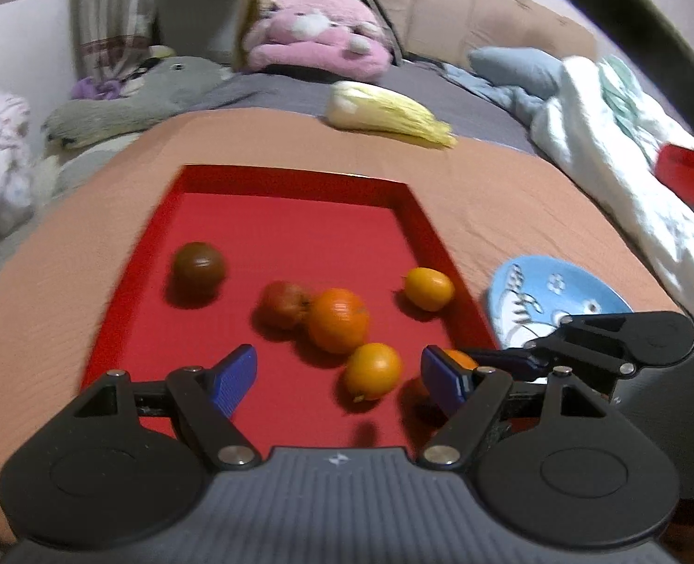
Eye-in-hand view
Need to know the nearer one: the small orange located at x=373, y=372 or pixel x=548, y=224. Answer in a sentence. The nearer one is the small orange located at x=373, y=372.
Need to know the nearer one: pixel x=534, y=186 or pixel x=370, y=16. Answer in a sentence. The nearer one is pixel x=534, y=186.
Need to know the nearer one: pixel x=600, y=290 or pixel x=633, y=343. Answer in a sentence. The nearer one is pixel x=633, y=343.
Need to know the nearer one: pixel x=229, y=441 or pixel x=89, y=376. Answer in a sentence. The nearer one is pixel x=229, y=441.
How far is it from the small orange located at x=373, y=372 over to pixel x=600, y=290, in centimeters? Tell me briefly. Close to 28.4 cm.
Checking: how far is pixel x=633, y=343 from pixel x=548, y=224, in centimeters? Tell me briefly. Around 33.9 cm, point to point.
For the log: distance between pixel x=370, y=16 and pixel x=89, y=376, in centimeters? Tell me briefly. Just about 134.5 cm.
